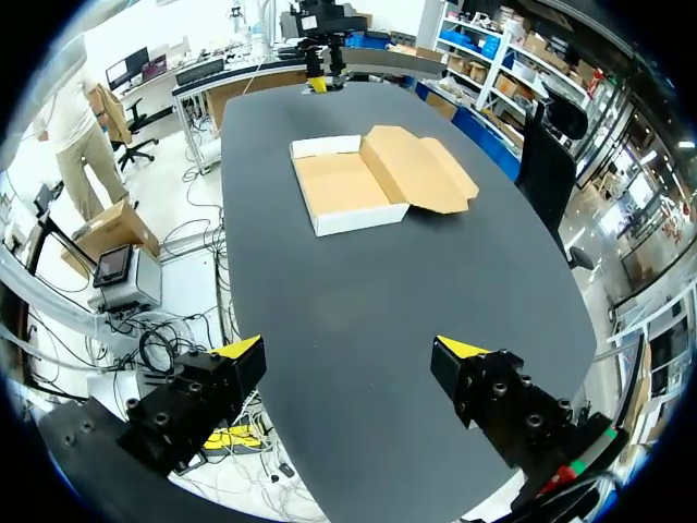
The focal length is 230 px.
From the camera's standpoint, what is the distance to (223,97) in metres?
1.07

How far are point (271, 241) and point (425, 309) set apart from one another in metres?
0.23

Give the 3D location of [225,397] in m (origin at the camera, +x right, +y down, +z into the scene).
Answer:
(-0.047, 0.051, 0.066)

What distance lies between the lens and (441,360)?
0.309ft

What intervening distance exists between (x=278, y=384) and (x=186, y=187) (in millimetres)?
1714

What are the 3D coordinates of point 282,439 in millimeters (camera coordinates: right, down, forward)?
(-76, 198, 190)

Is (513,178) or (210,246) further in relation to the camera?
(513,178)

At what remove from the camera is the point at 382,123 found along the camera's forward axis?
1.726 feet

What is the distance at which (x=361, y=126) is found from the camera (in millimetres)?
500

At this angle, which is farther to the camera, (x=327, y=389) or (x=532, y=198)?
(x=532, y=198)

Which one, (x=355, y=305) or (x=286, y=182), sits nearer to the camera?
(x=355, y=305)

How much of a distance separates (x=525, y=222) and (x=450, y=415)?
17.82 inches

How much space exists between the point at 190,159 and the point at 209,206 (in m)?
0.75

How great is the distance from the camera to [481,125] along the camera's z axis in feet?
6.15

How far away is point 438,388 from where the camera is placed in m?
0.24

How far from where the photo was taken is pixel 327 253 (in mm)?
311

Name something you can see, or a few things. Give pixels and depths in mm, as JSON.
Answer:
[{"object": "box", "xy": [349, 185], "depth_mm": 382}]

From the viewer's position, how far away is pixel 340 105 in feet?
1.84
